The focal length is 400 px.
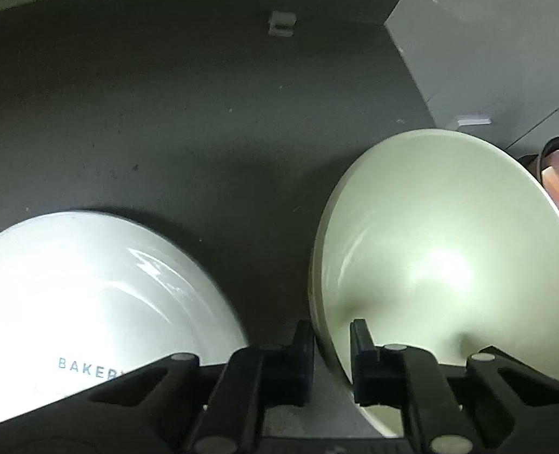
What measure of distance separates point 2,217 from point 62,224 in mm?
61

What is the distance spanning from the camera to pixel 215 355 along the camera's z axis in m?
0.177

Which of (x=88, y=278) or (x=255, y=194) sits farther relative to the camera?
(x=255, y=194)

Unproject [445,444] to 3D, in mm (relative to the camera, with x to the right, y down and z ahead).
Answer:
(27, 36, 56)

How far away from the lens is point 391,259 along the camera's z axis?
202 millimetres

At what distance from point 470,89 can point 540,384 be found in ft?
1.746

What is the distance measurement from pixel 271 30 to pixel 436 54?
0.230 meters

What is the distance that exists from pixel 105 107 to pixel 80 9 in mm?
76

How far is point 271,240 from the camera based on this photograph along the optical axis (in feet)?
0.735

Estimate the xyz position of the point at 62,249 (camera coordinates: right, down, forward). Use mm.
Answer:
(-106, 11, 175)

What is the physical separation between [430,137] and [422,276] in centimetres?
7.6

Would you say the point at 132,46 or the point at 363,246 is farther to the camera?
the point at 132,46

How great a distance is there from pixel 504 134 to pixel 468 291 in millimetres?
654

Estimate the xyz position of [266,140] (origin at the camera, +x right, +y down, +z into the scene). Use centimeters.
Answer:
(-0.9, -5.3, 24.6)

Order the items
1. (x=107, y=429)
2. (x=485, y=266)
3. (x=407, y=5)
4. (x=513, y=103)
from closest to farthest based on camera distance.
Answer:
(x=107, y=429)
(x=485, y=266)
(x=407, y=5)
(x=513, y=103)

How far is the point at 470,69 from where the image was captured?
45.0 cm

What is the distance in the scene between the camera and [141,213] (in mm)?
213

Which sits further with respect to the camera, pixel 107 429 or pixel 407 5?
pixel 407 5

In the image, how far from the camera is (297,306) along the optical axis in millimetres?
214

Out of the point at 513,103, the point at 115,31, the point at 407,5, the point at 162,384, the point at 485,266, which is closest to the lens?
the point at 162,384

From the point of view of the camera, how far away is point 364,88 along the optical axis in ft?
0.918

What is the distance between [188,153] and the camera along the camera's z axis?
231mm

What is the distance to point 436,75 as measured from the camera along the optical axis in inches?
17.66
